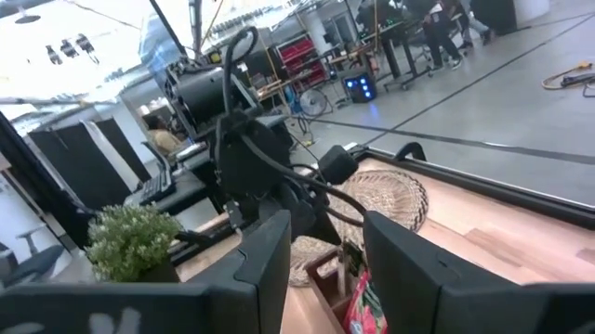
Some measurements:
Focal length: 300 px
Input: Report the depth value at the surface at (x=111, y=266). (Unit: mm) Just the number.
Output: 553
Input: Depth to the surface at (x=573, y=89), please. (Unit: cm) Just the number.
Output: 250.1
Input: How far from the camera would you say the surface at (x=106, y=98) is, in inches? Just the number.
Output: 183.7
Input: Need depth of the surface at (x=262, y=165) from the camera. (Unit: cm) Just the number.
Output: 27.8
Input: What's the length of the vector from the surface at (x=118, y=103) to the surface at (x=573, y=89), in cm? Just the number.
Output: 560.6
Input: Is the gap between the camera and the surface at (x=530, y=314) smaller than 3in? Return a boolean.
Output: True
